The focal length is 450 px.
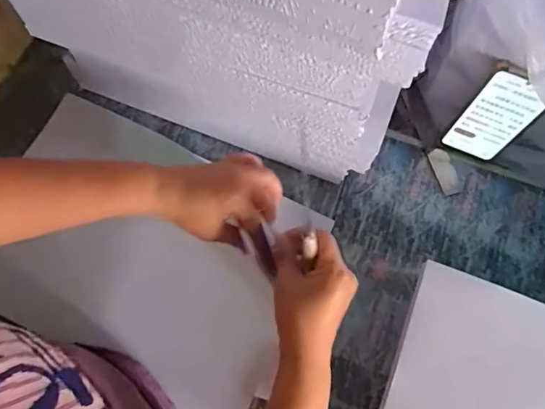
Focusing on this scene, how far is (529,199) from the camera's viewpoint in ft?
2.023

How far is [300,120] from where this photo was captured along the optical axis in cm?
47.2

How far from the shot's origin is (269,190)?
0.463 meters

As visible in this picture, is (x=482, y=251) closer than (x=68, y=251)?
No

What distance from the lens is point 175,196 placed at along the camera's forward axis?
1.388 ft

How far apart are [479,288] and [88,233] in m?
0.433

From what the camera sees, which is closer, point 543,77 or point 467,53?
point 543,77

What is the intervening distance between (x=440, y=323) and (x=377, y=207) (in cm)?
18.4

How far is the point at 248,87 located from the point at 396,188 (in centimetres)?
27.6

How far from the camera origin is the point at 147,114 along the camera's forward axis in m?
0.638

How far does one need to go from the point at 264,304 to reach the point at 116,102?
1.162 feet

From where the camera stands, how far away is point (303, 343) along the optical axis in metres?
0.379

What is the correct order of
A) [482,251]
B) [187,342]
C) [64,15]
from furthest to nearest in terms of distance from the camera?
[482,251] → [187,342] → [64,15]

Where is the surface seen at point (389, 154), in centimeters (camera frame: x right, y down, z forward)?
(16.5, -7.0, 63.4)

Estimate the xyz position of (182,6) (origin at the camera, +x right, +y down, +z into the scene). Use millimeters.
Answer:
(-76, -167, 378)

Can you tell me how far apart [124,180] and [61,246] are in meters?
0.147

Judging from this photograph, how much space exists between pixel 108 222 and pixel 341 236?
290 mm

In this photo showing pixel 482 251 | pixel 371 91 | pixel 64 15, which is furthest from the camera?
pixel 482 251

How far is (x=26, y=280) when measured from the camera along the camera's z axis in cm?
48.9

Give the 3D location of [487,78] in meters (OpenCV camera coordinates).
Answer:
(0.242, -0.141, 0.500)

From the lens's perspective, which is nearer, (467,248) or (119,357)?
(119,357)

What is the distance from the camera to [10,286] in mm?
482

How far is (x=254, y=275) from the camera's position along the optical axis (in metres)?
0.533
